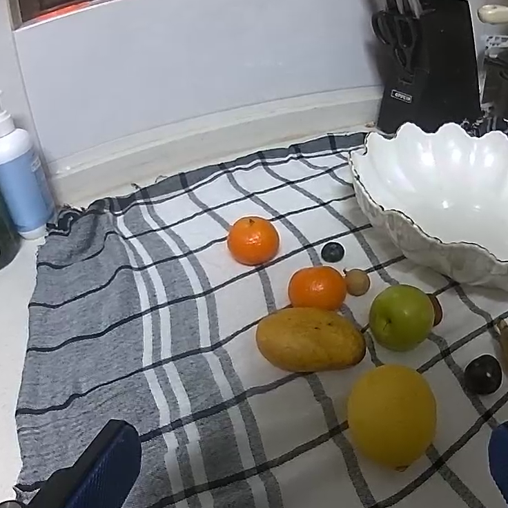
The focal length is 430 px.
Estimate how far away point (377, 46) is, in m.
0.588
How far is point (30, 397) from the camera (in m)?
0.272
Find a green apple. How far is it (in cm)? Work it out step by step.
Pixel: (401, 317)
Edges: (381, 345), (421, 290)
Size in the image = √((421 − 381)² + (345 − 290)²) = 68 px
Real size ≈ 5.0 cm
Distance = focal length × real size / size in the image = 430 × 5.0 / 68 = 31.6 cm
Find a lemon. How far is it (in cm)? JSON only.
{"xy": [393, 414], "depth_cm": 23.2}
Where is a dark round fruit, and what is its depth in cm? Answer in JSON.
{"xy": [480, 374], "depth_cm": 28.2}
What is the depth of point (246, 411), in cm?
28.0
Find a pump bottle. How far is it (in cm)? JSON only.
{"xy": [18, 172], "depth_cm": 37.3}
